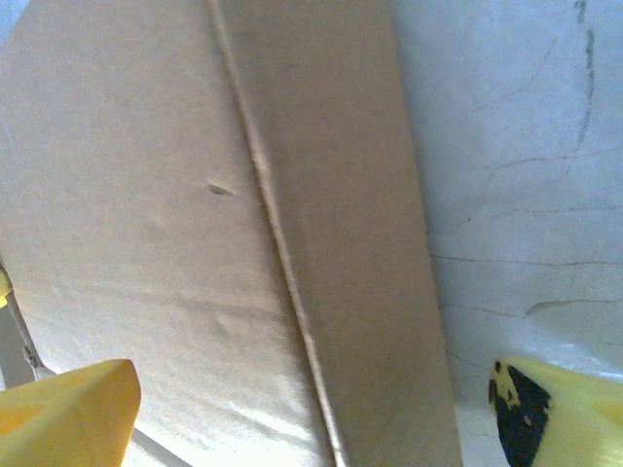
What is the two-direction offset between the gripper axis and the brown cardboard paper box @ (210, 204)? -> 2.4 centimetres to the left, 4.0 centimetres up
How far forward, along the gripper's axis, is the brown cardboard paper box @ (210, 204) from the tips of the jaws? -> 1.4 centimetres
